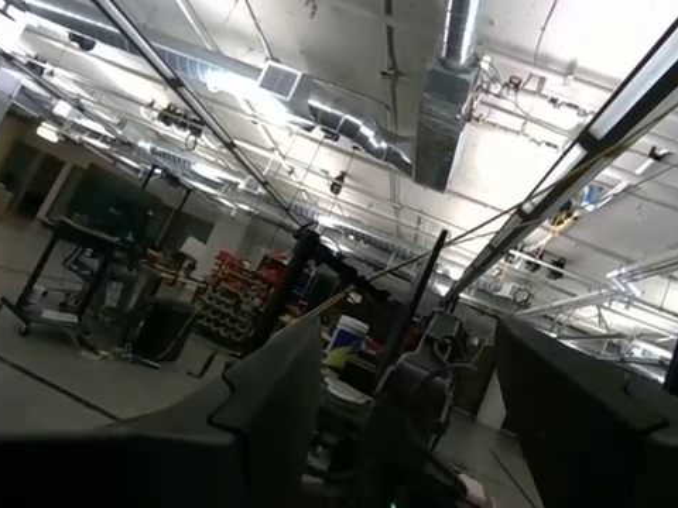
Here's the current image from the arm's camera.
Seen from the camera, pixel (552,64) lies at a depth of 2.41 m.
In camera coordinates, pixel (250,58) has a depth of 3.71 m.
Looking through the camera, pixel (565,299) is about 4.67 m away.
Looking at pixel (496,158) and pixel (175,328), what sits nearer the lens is pixel (496,158).
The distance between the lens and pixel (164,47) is 3.52 m.
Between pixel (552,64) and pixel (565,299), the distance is 2.99 m.
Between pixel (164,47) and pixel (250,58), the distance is 0.63 m.
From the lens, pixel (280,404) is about 0.07 m away.
